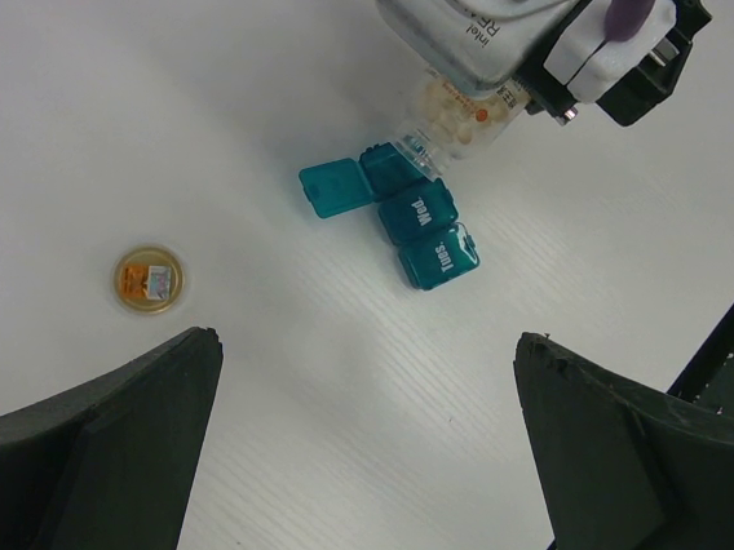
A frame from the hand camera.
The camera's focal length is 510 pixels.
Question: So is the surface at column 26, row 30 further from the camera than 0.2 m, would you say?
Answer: yes

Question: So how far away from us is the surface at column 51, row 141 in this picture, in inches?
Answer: Close to 11.2 in.

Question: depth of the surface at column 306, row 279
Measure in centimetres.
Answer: I'd estimate 29.7 cm.

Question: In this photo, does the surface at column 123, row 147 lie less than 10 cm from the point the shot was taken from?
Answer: no

